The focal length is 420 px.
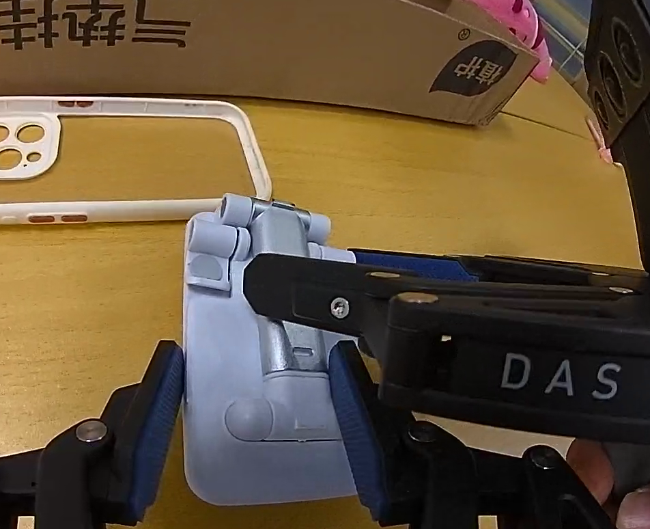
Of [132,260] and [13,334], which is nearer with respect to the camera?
[13,334]

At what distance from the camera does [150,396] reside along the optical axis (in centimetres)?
8.6

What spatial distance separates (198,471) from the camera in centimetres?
10.0

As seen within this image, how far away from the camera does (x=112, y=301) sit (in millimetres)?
139

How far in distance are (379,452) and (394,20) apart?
21.9 centimetres

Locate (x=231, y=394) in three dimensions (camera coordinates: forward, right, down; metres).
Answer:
(0.111, -0.025, 0.037)

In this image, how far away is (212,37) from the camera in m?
0.18

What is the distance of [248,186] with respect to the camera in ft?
0.64

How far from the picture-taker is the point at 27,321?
0.12 m

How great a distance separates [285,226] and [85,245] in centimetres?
8.0

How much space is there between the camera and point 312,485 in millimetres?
112

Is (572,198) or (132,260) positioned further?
(572,198)

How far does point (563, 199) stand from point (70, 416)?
40.3 cm

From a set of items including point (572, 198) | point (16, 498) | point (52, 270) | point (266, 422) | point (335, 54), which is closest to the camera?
point (16, 498)

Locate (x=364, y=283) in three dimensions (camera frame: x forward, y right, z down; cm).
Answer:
(9.8, 0.9, 0.4)

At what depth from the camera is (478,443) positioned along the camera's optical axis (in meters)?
0.17

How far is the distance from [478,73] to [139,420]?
0.981 feet
